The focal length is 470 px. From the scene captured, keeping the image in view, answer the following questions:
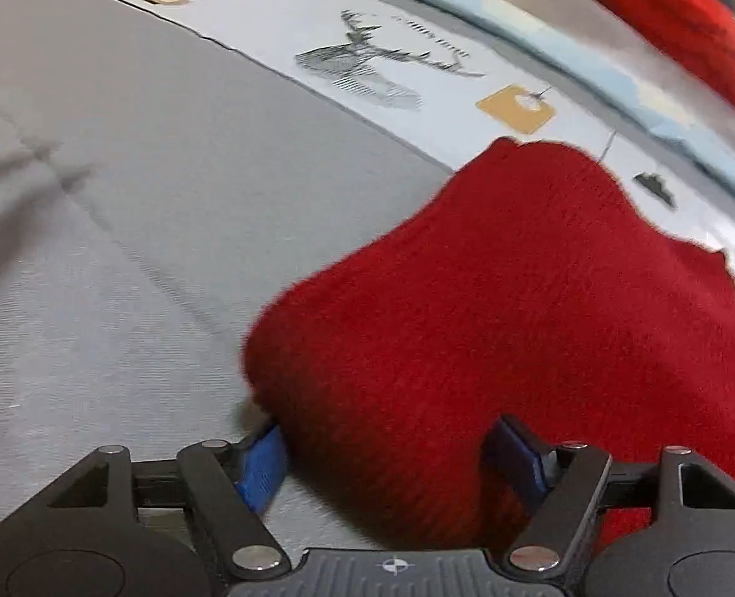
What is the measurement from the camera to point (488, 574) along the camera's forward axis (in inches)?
2.08

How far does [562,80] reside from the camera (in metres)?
0.574

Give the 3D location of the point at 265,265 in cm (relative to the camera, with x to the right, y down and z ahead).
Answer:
(-5.0, -1.6, 23.0)

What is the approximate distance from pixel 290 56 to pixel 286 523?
0.386 meters

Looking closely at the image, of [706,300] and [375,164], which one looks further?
[375,164]

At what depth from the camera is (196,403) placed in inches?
6.85

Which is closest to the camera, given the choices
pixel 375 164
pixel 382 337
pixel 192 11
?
pixel 382 337

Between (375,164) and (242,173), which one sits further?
(375,164)

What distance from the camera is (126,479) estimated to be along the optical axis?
77 mm

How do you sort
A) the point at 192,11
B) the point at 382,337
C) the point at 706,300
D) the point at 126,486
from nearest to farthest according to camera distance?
the point at 126,486 < the point at 382,337 < the point at 706,300 < the point at 192,11

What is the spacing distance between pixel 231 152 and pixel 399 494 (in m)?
0.231

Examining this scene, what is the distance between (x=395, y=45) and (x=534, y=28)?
0.329m

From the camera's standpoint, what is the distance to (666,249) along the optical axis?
25.1 centimetres

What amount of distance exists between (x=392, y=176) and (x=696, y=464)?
264mm

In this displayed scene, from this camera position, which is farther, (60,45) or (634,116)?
(634,116)

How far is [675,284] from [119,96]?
39.6 centimetres

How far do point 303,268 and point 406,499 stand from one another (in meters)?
0.134

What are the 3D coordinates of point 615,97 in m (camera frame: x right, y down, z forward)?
(0.359, -0.301, 0.580)

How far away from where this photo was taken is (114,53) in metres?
0.336

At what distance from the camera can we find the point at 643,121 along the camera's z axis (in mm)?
567

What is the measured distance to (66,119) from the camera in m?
0.265

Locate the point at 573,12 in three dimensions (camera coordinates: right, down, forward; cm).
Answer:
(34.2, -49.5, 64.4)

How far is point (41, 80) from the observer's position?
0.947 feet
